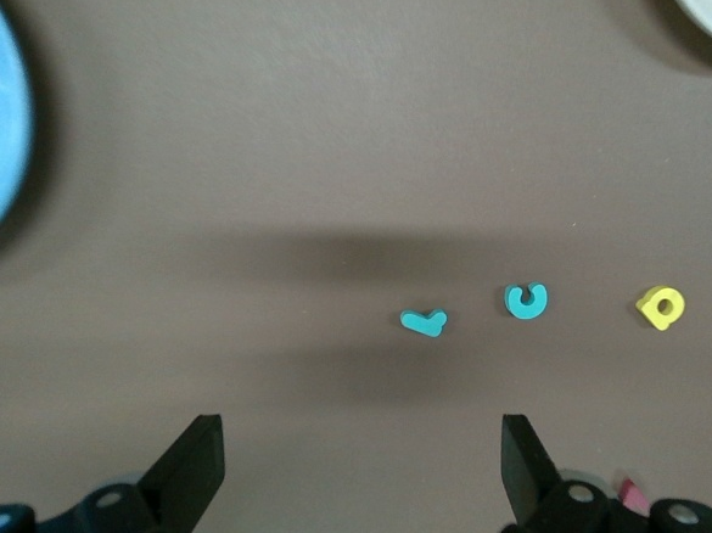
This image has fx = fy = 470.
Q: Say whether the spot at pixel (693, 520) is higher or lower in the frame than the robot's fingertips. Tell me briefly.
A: In the frame, the spot at pixel (693, 520) appears lower than the robot's fingertips.
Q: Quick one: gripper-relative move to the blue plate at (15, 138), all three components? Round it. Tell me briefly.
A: Should be 17 centimetres left, 11 centimetres up and 7 centimetres forward.
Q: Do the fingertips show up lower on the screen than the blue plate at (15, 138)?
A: Yes.
